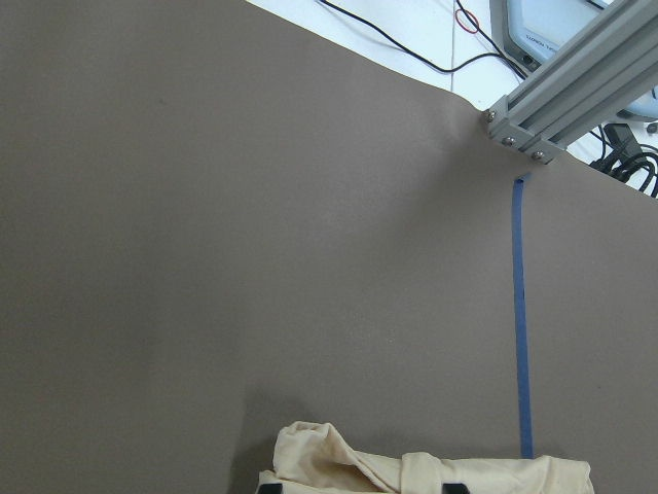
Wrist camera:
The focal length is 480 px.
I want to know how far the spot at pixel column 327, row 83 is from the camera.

358 millimetres

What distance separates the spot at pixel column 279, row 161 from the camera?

313 millimetres

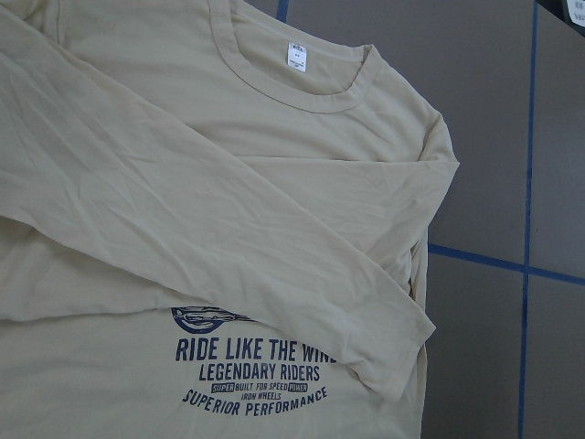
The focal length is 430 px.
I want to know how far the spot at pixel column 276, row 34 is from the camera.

398 millimetres

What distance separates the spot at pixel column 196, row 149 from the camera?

347 millimetres

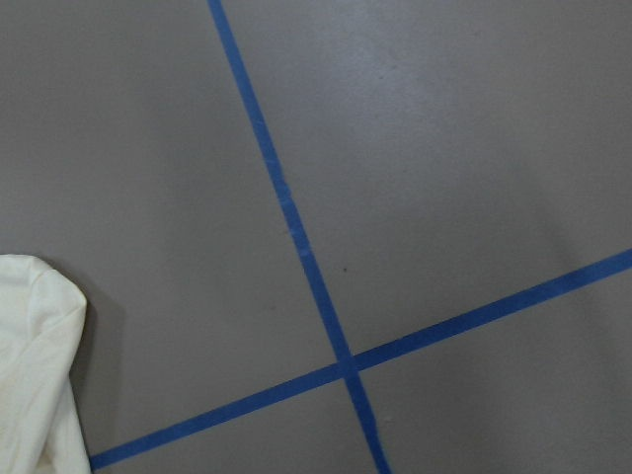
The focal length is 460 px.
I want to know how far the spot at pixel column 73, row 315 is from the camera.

318 millimetres

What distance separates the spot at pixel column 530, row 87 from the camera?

284 millimetres

